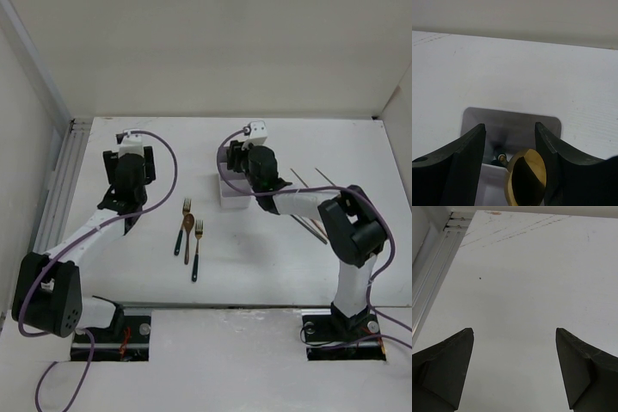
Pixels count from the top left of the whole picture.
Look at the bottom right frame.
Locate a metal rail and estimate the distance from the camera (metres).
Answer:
[425,290], 0.422 metres

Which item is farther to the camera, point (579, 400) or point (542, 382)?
point (542, 382)

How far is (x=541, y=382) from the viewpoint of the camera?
0.955ft

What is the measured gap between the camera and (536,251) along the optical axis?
40.0cm

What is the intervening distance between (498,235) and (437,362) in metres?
0.40

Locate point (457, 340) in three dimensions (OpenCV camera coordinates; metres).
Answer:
(-0.036, 0.020, 0.116)

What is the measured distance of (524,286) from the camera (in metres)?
0.37

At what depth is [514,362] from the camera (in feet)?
1.02

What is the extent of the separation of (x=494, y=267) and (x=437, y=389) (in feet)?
1.10

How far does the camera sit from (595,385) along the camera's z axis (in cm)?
7.1

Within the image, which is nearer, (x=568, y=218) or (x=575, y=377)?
(x=575, y=377)

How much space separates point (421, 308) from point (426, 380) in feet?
1.21

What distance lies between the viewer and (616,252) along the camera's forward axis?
369 mm

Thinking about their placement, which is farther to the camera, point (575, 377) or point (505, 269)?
point (505, 269)

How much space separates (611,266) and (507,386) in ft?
0.98

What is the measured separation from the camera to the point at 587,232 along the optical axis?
1.313ft

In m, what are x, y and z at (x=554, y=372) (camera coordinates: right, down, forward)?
(0.064, 0.103, 0.295)

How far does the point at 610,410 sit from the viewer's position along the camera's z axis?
0.06 meters
